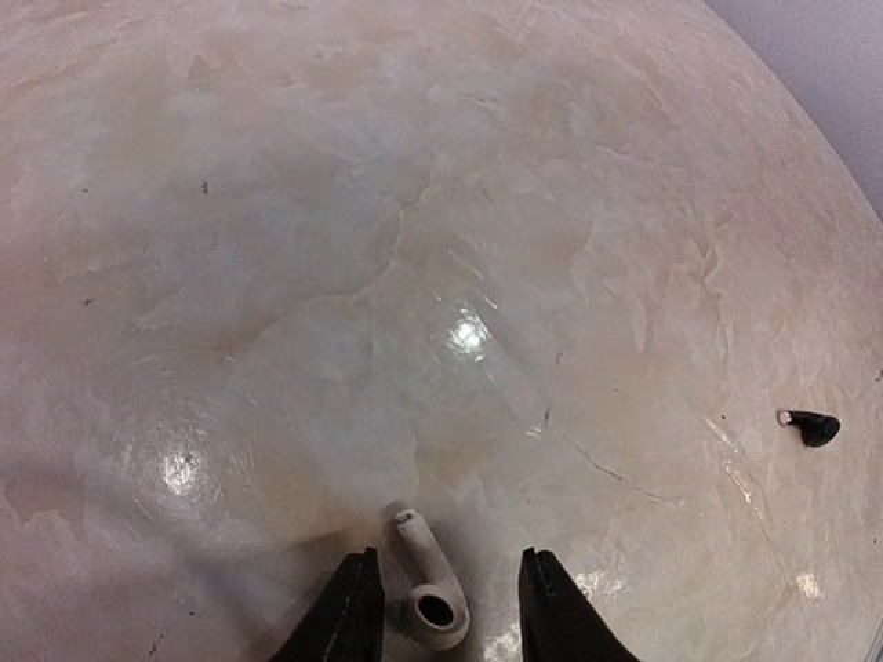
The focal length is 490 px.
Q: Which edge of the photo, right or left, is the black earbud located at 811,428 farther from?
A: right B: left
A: B
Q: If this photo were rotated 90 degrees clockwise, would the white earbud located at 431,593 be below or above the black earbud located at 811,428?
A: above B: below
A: A
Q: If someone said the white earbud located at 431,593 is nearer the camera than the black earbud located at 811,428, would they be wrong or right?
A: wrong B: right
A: B
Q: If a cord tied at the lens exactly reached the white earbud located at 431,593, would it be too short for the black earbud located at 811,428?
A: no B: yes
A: B
